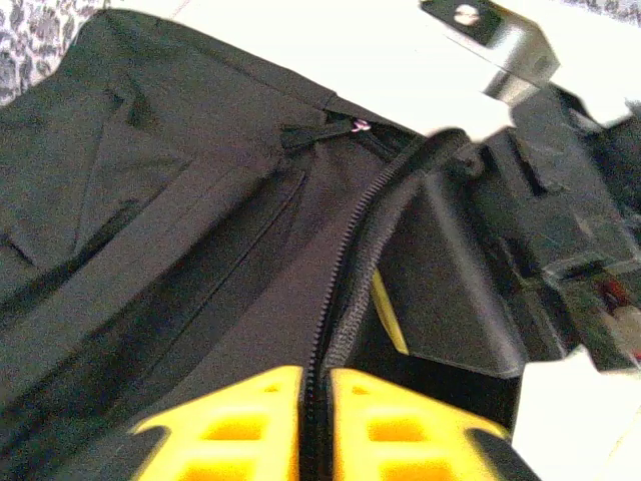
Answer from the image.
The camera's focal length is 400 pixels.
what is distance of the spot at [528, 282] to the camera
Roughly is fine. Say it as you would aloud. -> Eleven centimetres
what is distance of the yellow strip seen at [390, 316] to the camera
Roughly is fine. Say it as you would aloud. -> Fourteen centimetres
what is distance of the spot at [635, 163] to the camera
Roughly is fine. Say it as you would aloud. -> Ten centimetres
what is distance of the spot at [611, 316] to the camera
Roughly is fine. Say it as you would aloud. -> Nine centimetres
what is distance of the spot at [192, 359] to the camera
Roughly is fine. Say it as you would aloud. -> Twenty-three centimetres
